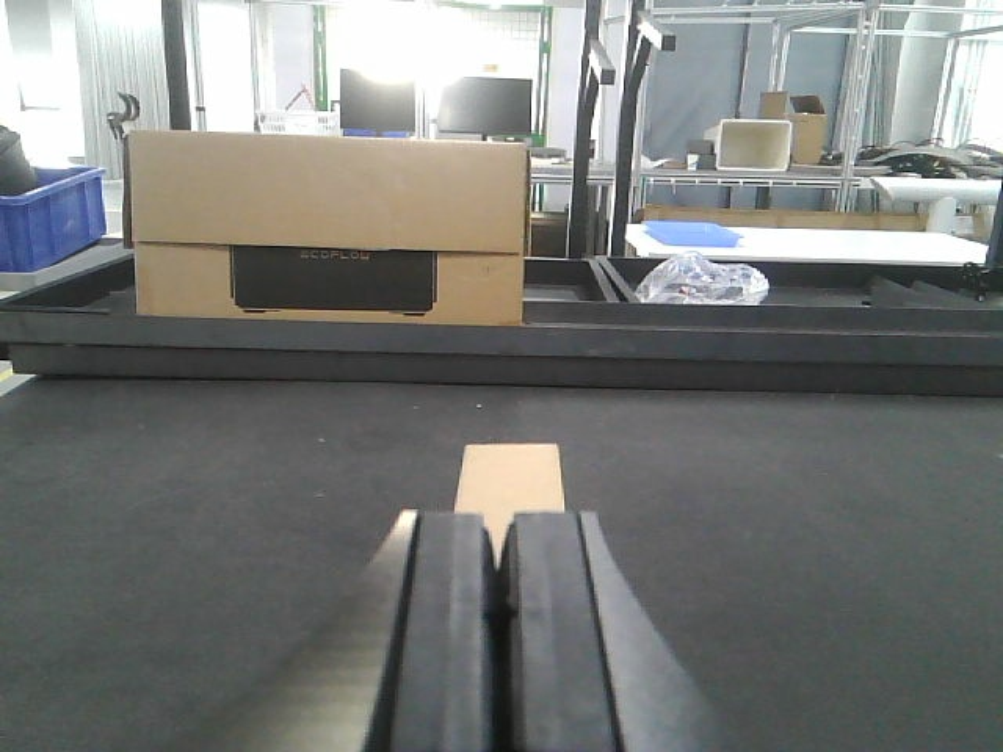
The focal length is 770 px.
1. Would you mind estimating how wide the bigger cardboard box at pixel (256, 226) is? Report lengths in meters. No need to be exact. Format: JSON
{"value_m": 0.22}
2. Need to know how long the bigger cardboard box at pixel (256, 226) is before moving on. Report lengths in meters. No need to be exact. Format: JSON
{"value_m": 0.47}
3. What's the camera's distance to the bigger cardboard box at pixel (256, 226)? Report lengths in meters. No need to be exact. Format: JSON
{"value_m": 0.93}
